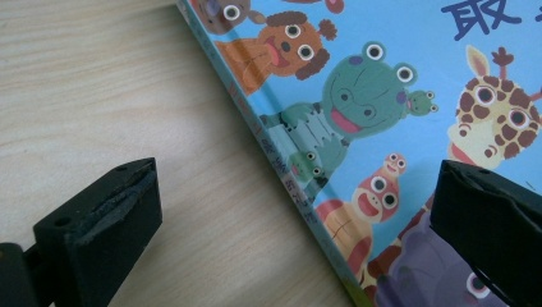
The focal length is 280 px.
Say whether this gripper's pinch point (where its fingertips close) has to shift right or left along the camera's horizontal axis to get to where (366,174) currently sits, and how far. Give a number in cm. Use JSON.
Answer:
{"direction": "right", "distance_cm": 2.2}

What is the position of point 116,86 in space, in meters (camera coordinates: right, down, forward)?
(-0.068, -0.030, 0.122)

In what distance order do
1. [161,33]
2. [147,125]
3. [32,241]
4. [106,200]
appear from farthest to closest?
[161,33]
[147,125]
[32,241]
[106,200]

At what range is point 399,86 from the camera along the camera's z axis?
99 millimetres

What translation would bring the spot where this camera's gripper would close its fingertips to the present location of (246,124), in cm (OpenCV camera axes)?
(-2.1, -2.1, 1.8)

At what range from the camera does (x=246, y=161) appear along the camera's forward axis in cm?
12.3

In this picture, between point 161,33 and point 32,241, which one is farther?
point 161,33

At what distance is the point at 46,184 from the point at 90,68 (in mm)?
55

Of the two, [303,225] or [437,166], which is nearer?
[437,166]

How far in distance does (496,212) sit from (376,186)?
34 mm

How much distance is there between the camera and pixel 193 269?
9.9 cm

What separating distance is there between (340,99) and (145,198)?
7.0 centimetres

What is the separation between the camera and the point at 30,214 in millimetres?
93

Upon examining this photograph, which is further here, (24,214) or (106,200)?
(24,214)

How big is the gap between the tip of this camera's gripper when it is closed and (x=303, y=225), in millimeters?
24

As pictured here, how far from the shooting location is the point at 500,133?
9.8cm

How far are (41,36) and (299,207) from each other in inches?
5.35

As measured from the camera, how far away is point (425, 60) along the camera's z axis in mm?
102

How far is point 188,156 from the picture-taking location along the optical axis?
0.384 feet

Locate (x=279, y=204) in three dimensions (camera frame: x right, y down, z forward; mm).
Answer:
(4, 21, 119)

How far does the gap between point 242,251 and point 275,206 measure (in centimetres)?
2.3

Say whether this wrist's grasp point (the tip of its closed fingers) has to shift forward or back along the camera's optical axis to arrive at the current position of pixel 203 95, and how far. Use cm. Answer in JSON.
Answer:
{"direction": "forward", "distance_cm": 1.9}

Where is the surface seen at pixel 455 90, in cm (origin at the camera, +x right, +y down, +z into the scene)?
(6.7, -2.3, 10.0)

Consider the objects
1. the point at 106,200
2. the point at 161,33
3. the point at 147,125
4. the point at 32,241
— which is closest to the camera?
the point at 106,200

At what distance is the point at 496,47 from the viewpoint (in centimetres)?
10.6

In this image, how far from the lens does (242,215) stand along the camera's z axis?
0.112 m

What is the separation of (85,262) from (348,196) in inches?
2.85
